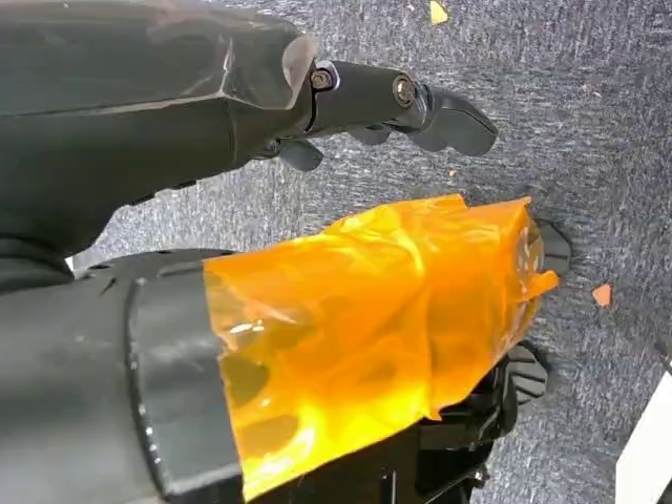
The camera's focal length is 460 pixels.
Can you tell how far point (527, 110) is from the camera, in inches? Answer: About 23.9in
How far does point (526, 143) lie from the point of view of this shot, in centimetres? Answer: About 61.5cm
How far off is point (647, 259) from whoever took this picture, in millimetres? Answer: About 553mm
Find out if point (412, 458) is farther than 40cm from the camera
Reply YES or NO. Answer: NO
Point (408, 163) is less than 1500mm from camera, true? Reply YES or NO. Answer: YES
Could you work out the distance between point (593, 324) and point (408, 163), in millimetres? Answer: About 365mm
